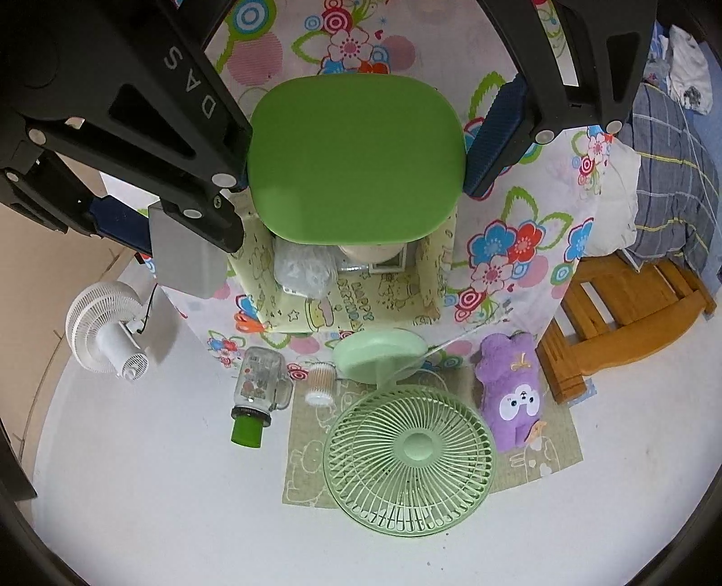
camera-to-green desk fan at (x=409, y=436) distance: 10.8 inches
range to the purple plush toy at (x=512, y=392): 15.6 inches
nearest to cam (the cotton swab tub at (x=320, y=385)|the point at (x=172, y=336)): the cotton swab tub at (x=320, y=385)
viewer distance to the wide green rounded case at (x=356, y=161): 4.0 inches
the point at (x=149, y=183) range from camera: 2.4 inches
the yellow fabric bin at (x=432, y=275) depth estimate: 10.6 inches
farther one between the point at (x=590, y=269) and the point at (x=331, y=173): the point at (x=590, y=269)
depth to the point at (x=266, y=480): 16.3 inches
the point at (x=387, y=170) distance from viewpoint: 4.0 inches
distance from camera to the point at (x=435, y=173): 4.1 inches
